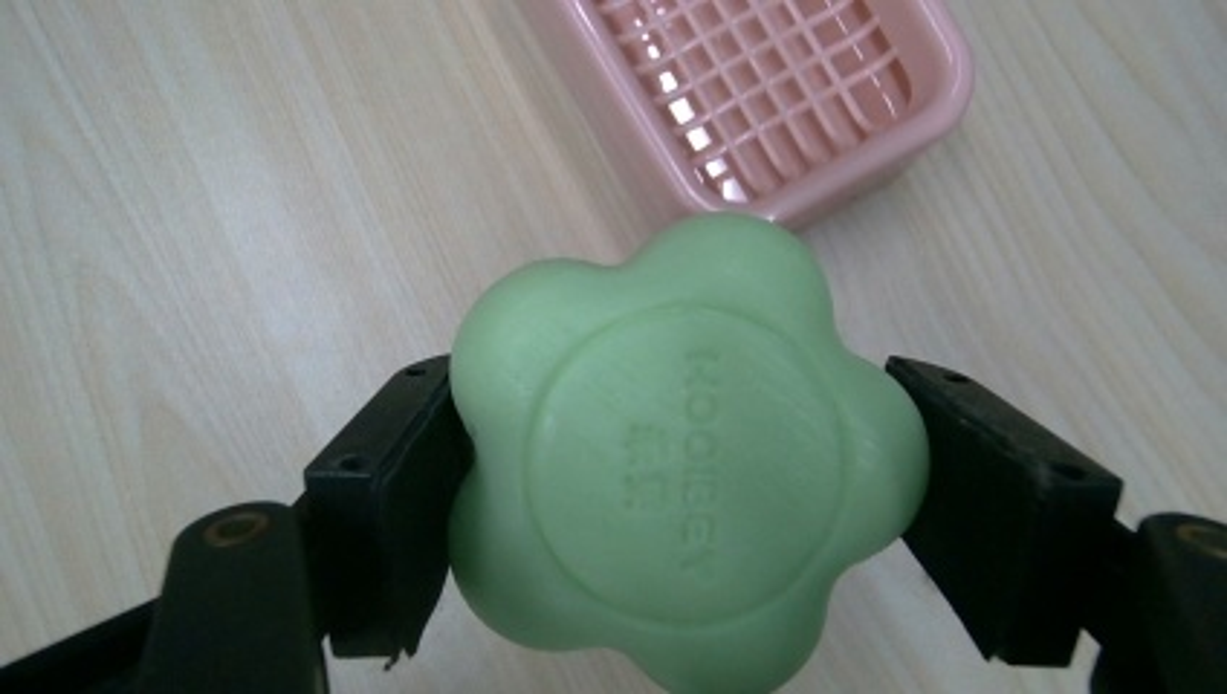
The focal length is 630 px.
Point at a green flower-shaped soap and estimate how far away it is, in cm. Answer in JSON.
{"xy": [701, 469], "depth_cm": 6.7}
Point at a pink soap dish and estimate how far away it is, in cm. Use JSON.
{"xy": [765, 102], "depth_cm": 16.8}
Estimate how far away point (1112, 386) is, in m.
0.183
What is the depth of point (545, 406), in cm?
6.7
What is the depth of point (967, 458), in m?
0.075
